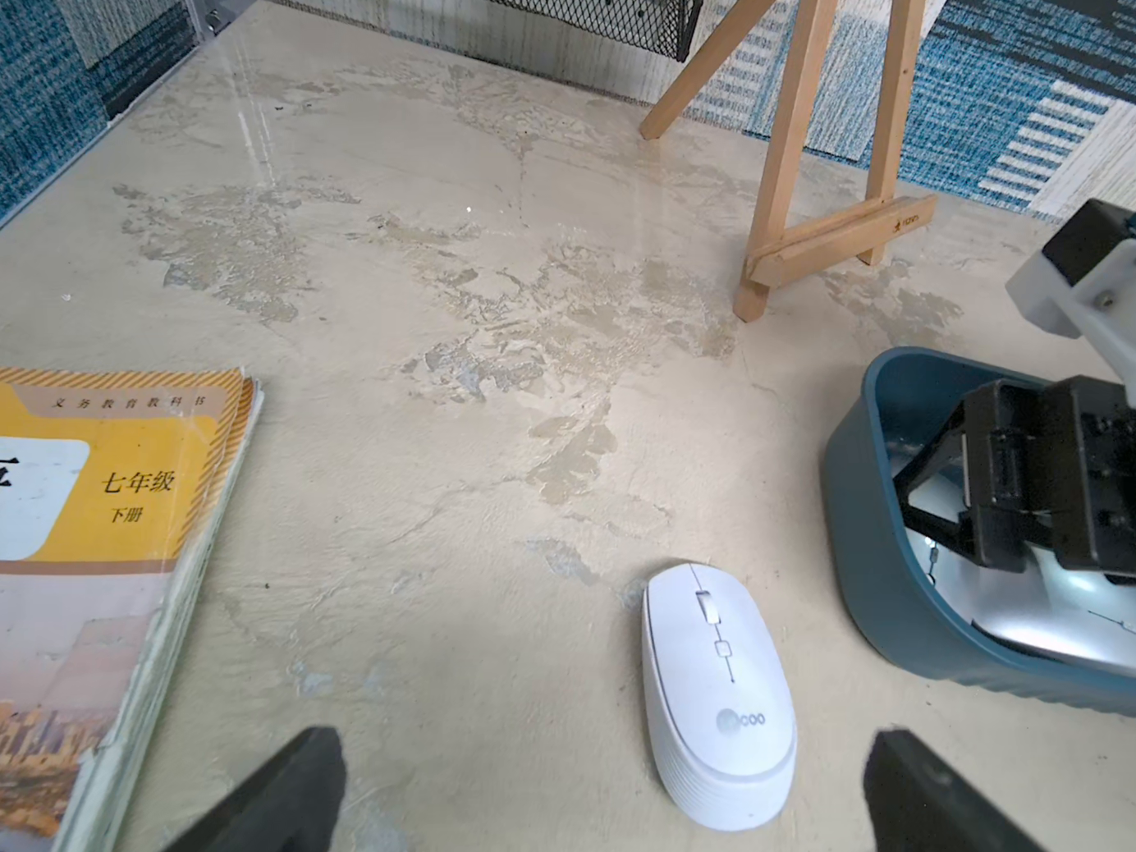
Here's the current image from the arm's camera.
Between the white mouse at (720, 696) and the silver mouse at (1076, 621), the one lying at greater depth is the silver mouse.
